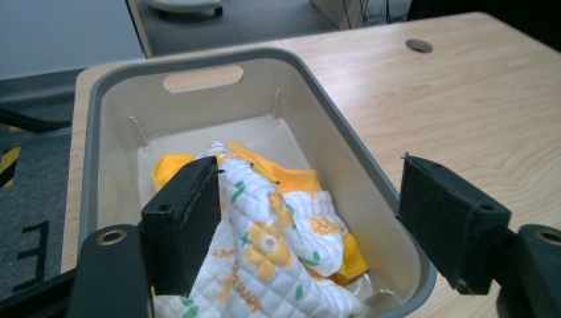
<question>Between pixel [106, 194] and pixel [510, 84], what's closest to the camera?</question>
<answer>pixel [106, 194]</answer>
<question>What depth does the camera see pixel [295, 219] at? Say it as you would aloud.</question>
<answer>twenty-two centimetres</answer>
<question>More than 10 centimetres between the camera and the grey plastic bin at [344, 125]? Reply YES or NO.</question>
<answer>YES</answer>
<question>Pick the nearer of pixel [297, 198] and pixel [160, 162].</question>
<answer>pixel [297, 198]</answer>
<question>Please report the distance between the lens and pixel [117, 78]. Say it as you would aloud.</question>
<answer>twenty-six centimetres</answer>
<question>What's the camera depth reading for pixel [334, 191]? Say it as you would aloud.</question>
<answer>twenty-seven centimetres</answer>
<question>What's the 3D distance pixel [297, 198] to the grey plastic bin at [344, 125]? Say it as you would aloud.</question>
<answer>seven centimetres</answer>
